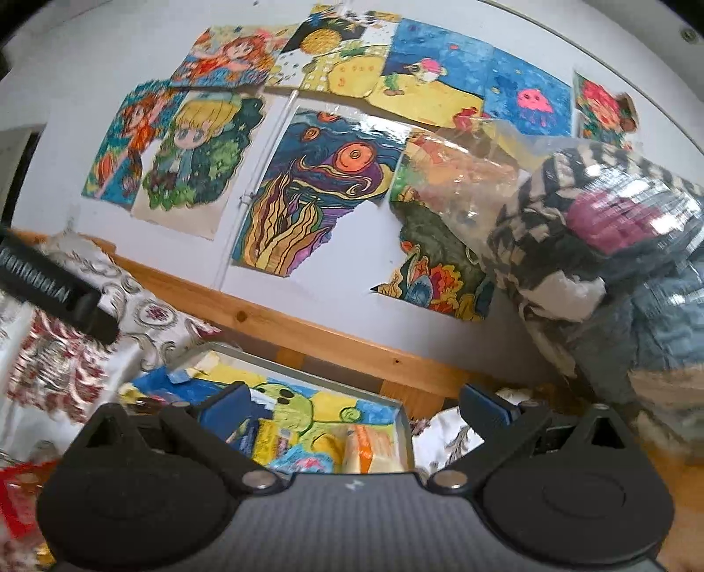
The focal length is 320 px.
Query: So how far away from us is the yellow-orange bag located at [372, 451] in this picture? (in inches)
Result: 12 inches.
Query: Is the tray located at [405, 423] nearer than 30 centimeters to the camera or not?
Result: No.
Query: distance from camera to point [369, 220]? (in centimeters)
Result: 64 centimeters.
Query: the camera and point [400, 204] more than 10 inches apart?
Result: Yes.
